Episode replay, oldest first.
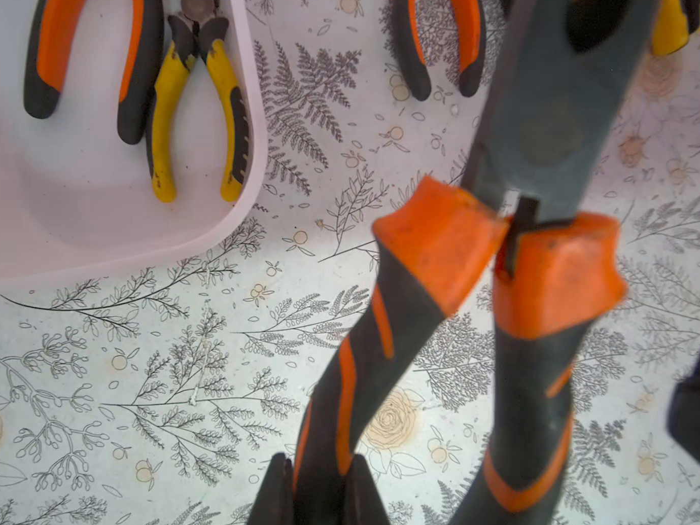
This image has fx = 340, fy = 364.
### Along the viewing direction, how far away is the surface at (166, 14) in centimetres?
roughly 19.2 cm

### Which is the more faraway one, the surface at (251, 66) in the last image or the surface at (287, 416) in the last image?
the surface at (287, 416) in the last image

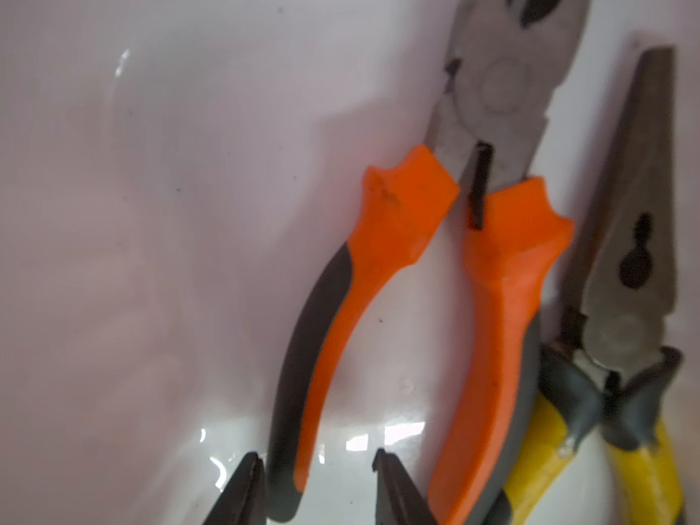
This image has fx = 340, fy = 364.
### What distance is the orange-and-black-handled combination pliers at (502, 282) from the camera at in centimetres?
roughly 8.2 cm

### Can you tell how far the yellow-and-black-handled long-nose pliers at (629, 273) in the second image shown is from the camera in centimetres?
roughly 9.1 cm

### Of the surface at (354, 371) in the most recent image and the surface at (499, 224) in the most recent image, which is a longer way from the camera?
the surface at (354, 371) in the most recent image

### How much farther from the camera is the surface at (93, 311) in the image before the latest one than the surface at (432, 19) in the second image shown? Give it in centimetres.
11.0 cm

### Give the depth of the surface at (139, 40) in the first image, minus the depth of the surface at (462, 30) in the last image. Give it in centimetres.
10.5 cm

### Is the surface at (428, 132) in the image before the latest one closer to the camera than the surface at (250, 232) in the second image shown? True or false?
false

